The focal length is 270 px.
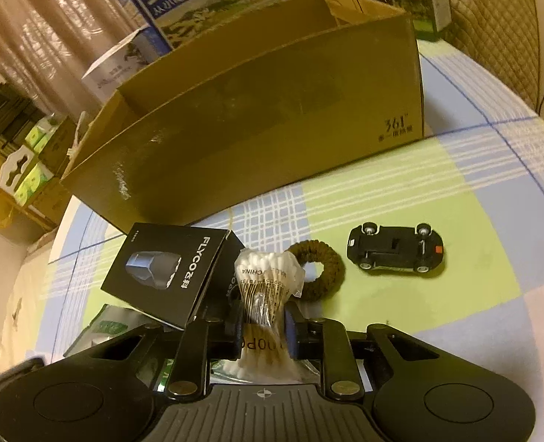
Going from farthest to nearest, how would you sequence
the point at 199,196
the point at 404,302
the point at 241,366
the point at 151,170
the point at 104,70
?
1. the point at 104,70
2. the point at 199,196
3. the point at 151,170
4. the point at 404,302
5. the point at 241,366

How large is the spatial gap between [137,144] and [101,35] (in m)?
1.535

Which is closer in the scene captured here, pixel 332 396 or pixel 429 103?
pixel 332 396

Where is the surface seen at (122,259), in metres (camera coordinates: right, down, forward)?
(-0.142, 0.034, 0.236)

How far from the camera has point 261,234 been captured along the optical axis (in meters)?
0.246

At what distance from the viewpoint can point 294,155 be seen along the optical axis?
0.237m

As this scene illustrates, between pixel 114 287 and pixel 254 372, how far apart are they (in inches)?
6.62

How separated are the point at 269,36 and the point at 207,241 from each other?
29.9 centimetres

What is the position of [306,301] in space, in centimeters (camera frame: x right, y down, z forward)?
(2.5, 5.7, 19.2)

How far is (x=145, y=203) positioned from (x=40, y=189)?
1.092 m

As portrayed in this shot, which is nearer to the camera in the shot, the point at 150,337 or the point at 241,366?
the point at 150,337

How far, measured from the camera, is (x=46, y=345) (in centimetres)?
27.7

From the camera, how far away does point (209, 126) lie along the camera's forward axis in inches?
7.88

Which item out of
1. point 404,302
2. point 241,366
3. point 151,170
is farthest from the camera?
point 151,170

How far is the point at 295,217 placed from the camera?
242 millimetres

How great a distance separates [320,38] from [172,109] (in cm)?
11.5

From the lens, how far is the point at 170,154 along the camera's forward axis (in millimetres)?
214

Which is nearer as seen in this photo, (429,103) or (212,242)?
(212,242)

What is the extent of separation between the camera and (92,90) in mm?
398

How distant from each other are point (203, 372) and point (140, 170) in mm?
204

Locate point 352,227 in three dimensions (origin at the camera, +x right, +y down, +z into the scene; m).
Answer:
(0.065, 0.004, 0.216)

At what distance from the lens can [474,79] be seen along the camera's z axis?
259 millimetres

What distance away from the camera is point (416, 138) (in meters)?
0.236
